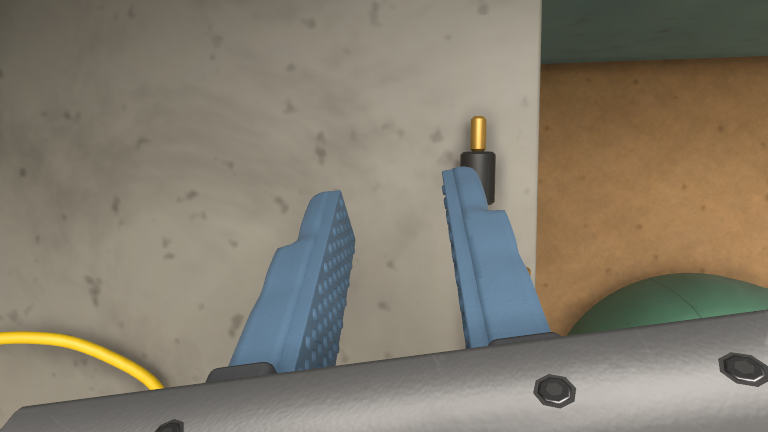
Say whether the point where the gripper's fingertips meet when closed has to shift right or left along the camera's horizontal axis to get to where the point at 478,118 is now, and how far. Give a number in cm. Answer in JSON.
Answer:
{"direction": "right", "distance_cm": 3.8}

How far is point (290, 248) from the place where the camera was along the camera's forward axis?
0.404ft

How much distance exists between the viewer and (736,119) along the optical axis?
900mm

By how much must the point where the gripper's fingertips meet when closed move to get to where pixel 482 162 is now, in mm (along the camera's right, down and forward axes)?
(39, -21, 58)

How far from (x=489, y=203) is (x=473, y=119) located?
0.039 metres

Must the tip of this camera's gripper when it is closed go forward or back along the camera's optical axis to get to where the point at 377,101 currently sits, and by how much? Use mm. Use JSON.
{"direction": "forward", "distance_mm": 77}

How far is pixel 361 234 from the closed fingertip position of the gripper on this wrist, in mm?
86

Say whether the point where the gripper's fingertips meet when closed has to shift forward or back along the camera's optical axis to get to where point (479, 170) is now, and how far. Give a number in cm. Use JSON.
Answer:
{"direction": "forward", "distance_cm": 5.8}

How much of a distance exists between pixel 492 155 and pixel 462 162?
0.014m

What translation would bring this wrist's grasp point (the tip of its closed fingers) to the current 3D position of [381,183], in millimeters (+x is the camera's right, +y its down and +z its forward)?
(-5, -13, 80)

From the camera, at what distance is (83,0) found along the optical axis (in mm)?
243

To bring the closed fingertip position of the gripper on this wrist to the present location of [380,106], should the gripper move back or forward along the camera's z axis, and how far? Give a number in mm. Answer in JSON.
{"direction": "forward", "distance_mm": 77}

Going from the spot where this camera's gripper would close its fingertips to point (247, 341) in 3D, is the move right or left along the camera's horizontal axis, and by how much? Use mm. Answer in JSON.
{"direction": "left", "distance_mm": 32}

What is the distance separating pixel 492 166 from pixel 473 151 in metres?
0.011

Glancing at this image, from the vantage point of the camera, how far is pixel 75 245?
0.257 metres

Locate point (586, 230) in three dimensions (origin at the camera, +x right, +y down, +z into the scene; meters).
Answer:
(0.407, 0.029, 0.955)

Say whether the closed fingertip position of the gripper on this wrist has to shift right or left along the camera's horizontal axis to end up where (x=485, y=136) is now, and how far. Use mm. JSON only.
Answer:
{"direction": "right", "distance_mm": 42}

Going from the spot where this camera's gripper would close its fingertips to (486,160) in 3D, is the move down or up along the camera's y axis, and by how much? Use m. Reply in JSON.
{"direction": "up", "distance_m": 0.022}

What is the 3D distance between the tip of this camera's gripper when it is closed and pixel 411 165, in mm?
81

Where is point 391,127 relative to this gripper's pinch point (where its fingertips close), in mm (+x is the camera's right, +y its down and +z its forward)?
(0, -40, 77)
